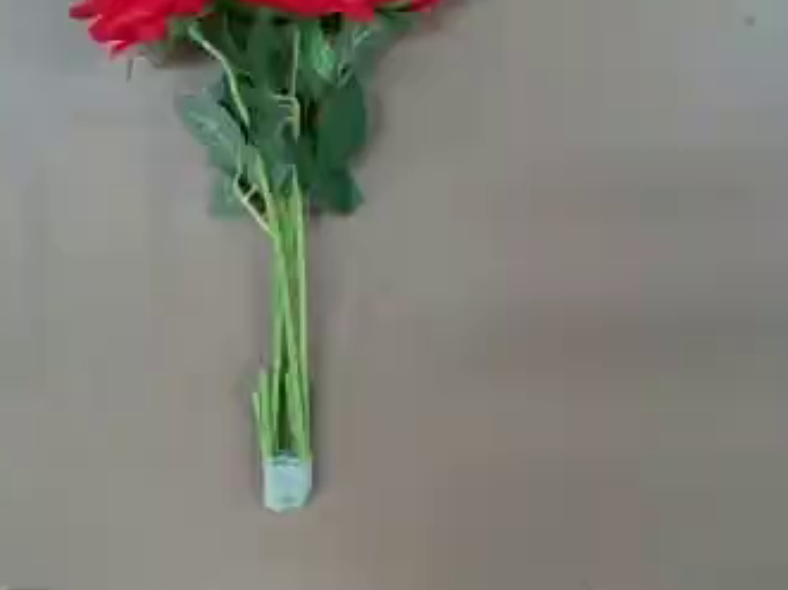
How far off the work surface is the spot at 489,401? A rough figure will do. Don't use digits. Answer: Zero millimetres.
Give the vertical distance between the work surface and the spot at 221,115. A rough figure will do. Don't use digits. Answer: Nineteen millimetres.
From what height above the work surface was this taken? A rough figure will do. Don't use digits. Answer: Six hundred two millimetres.
